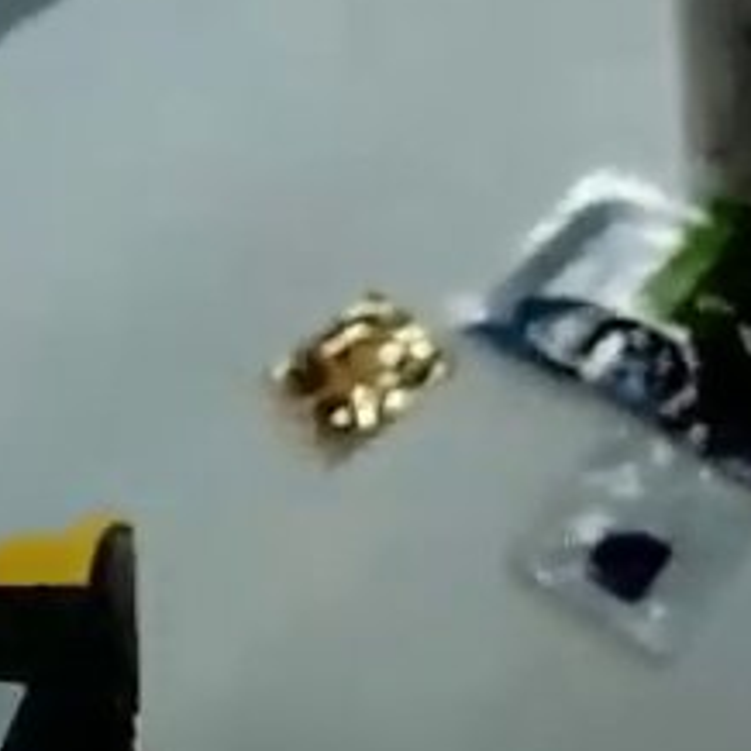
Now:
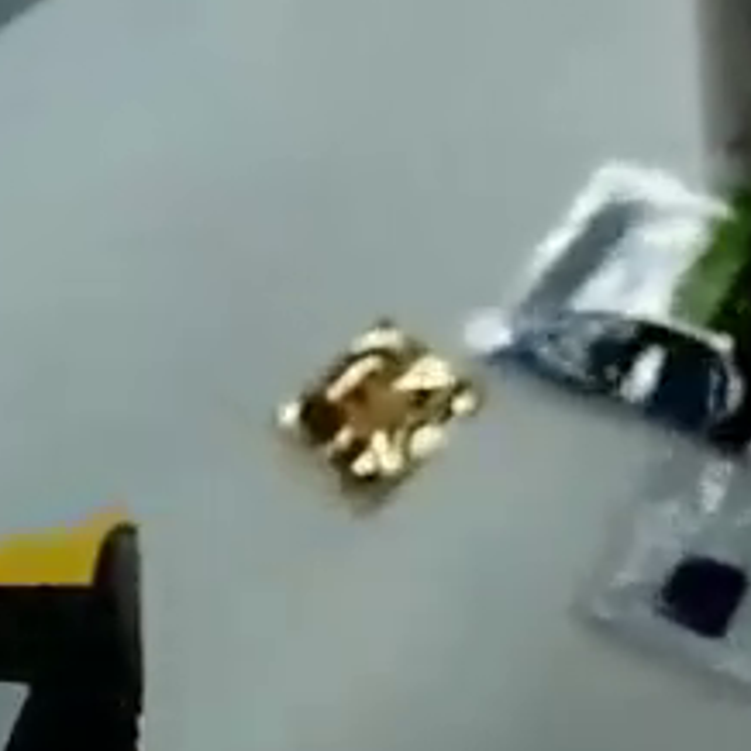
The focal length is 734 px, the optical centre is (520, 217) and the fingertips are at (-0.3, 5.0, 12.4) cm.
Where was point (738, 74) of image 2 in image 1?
[715, 87]
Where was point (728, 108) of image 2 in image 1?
[706, 119]
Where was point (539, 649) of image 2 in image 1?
[478, 605]
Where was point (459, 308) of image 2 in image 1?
[445, 286]
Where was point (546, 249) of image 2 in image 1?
[529, 239]
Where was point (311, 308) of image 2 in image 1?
[311, 279]
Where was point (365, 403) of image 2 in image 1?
[349, 364]
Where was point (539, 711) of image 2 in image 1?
[468, 657]
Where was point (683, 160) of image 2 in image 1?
[662, 166]
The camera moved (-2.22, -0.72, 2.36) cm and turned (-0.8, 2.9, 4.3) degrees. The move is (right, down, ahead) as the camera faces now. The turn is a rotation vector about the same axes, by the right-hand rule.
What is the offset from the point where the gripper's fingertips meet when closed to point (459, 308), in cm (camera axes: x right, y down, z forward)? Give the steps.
In image 1: (445, 286)
Lens distortion: small
Without the rotation = (445, 286) rotated by (0.8, -2.9, -4.3) degrees = (412, 283)
Disparity in x = 412 - 459 = -47 px
Pixels from centre = 412 - 520 = -108 px
Depth = (focal length * move right - pixels from centre * move ahead) / disparity = (734 * (-2.22) - (-108) * 2.36) / (-47) = (-1629.48 - (-254.88)) / (-47) = -1374.6 / (-47) = 29.2 cm
Right of the camera = (x - centre x) * depth / focal length = (459 - 520) * 29.2 / 734 = -2.4 cm
Down from the camera = (y - centre y) * depth / focal length = (308 - 217) * 29.2 / 734 = 3.6 cm
Offset = (right, down, depth) - fingertips = (-2.4, 3.6, 29.2) - (-0.3, 5.0, 12.4) = (-2.1, -1.4, 16.8) cm
Would closing now pinch that exact spot? no
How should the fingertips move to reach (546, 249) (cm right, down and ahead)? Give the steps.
In image 1: (529, 239)
Lens distortion: small
Without the rotation = (529, 239) rotated by (0.8, -2.9, -4.3) degrees = (493, 229)
Disparity in x = 493 - 546 = -53 px
Pixels from centre = 493 - 520 = -27 px
Depth = (focal length * move right - pixels from centre * move ahead) / disparity = (734 * (-2.22) - (-27) * 2.36) / (-53) = (-1629.48 - (-63.72)) / (-53) = -1565.76 / (-53) = 29.5 cm
Right of the camera = (x - centre x) * depth / focal length = (546 - 520) * 29.5 / 734 = 1.0 cm
Down from the camera = (y - centre y) * depth / focal length = (249 - 217) * 29.5 / 734 = 1.3 cm
Offset = (right, down, depth) - fingertips = (1.0, 1.3, 29.5) - (-0.3, 5.0, 12.4) = (1.3, -3.7, 17.1) cm
Would closing now pinch that exact spot? no
